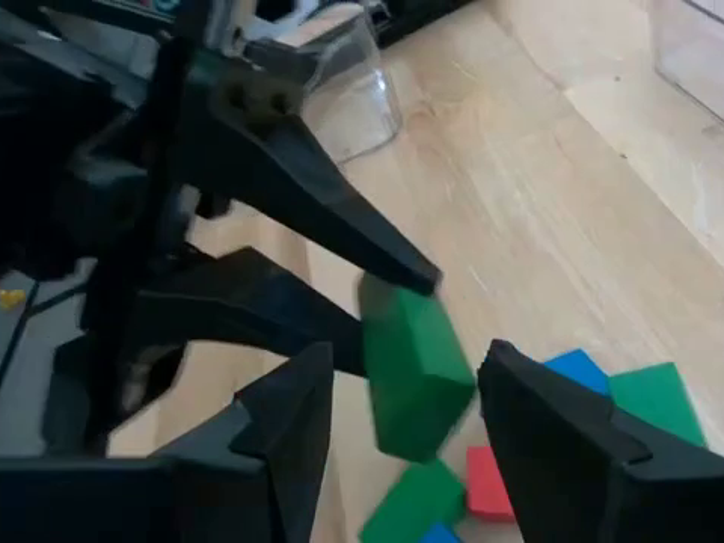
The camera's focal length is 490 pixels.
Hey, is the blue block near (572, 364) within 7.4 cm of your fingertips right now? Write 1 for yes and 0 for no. 0
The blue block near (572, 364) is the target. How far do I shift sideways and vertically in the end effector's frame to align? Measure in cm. right 9.7 cm, down 7.8 cm
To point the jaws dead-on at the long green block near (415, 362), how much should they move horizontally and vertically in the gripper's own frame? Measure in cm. right 0.1 cm, down 0.4 cm
